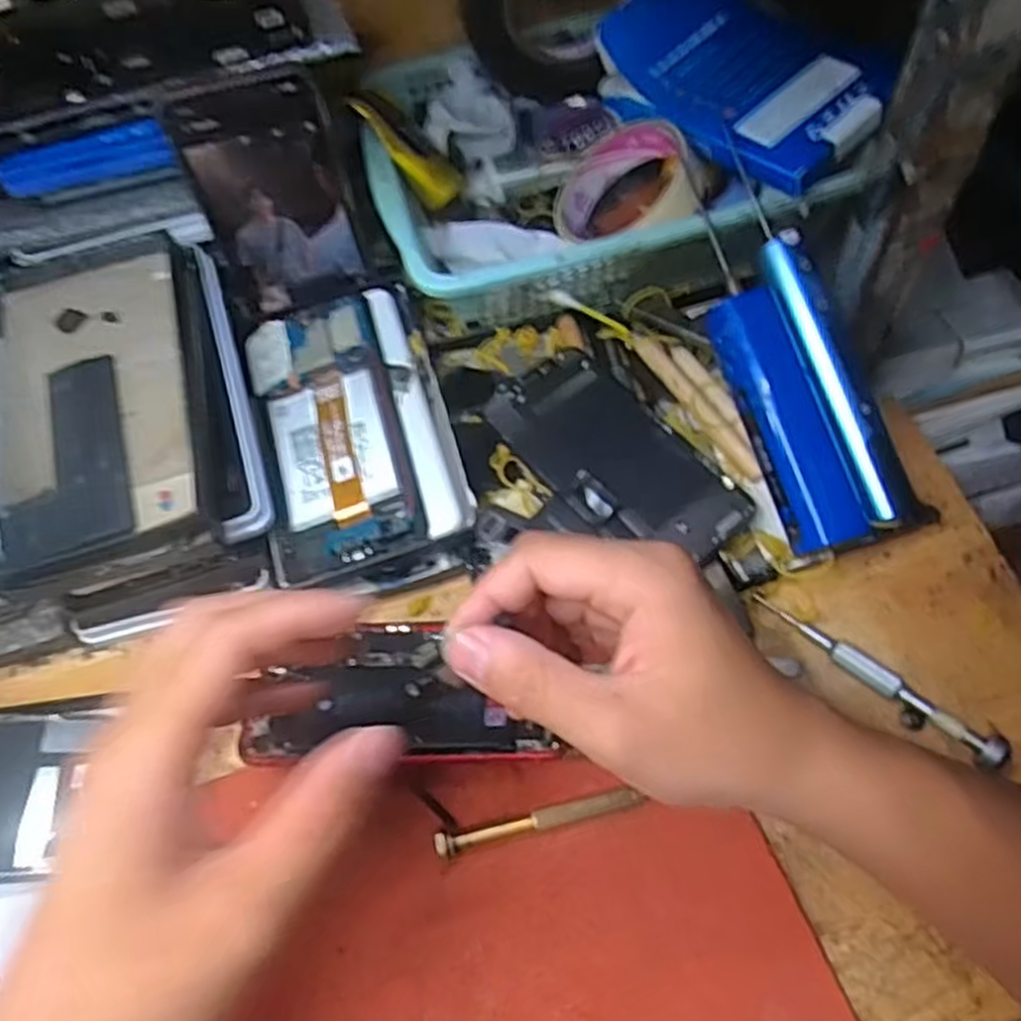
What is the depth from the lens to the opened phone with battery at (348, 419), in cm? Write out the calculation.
Opposite edges: (320, 305), (357, 569)
True size across the view ≈ 14.1 cm
Apparent size = sqrt((357 - 320)^2 + (569 - 305)^2) = 267 px
Focal length ≈ 790 px
Depth = focal length * true size / apparent size = 790 * 14.1 / 267 = 41.7 cm
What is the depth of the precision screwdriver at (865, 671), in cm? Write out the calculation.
Opposite edges: (750, 597), (1012, 758)
True size across the view ≈ 14.2 cm
Apparent size = sqrt((1012 - 750)^2 + (758 - 597)^2) = 308 px
Depth = focal length * true size / apparent size = 790 * 14.2 / 308 = 36.4 cm
